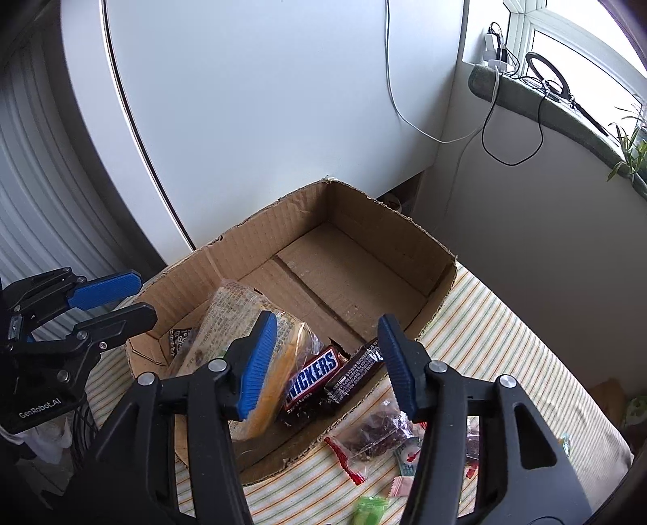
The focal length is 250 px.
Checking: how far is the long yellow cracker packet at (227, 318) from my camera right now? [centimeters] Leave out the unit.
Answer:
16.7
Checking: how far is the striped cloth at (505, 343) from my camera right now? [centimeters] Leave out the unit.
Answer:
19.9
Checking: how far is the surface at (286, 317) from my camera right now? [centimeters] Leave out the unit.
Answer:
16.3
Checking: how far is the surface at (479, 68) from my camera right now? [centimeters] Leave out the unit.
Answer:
34.6
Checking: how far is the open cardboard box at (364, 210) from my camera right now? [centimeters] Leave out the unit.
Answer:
25.0
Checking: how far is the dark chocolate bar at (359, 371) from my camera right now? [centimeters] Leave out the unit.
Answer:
15.5
